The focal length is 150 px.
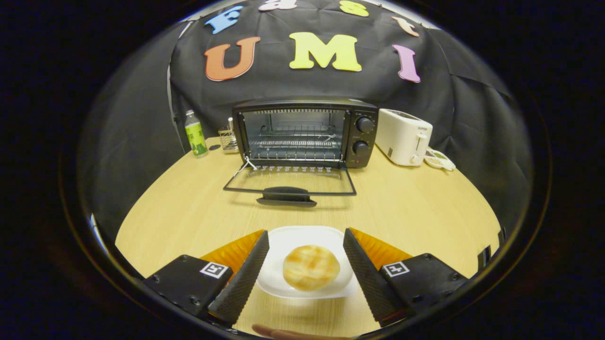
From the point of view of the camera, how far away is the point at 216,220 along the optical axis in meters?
0.25

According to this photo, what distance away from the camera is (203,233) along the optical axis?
221 millimetres

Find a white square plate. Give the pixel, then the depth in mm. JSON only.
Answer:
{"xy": [288, 243], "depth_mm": 214}

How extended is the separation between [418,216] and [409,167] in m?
0.23

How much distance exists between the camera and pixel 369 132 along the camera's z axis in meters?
0.32

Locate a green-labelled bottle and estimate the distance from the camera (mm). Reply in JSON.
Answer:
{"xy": [194, 134], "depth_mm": 427}

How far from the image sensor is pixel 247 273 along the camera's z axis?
0.08 meters

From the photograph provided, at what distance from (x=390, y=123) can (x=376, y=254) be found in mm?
447

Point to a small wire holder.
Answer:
(229, 138)

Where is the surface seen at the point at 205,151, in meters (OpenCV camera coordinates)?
(-0.386, -0.108, 0.499)

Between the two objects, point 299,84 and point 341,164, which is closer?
point 341,164

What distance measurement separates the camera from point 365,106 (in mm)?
281

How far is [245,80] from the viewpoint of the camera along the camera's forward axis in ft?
1.83

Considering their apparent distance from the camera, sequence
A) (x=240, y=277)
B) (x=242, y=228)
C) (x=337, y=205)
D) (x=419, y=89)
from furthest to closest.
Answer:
(x=419, y=89), (x=337, y=205), (x=242, y=228), (x=240, y=277)

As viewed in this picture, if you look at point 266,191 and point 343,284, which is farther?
point 266,191

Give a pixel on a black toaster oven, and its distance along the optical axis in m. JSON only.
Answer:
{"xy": [305, 132], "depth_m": 0.532}

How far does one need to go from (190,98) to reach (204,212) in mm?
773

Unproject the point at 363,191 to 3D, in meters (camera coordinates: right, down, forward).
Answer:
(0.126, 0.040, 0.325)

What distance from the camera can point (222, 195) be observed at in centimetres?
32.1

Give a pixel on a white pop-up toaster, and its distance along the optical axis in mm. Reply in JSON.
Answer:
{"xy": [403, 136], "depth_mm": 353}

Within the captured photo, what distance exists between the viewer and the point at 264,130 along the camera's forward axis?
48.5 centimetres

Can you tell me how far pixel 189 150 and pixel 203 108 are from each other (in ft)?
1.04

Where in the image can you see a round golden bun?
(311, 267)
